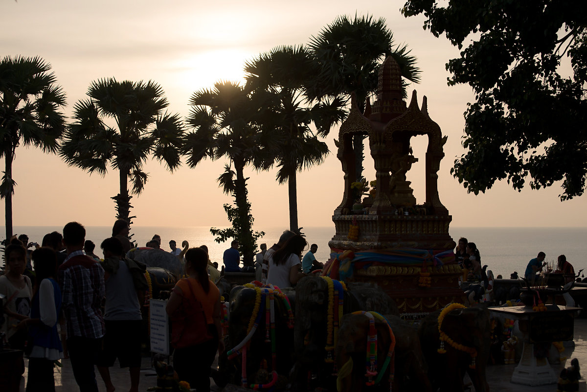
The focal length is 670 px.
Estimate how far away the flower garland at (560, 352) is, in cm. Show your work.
Edges: (558, 341), (560, 363)
Real span ≈ 32.3 cm
Span in pixels = √((560 − 558)² + (363 − 341)²) = 22 px
Distance from the camera = focal length × real span / span in pixels = 670 × 32.3 / 22 = 983.7 cm
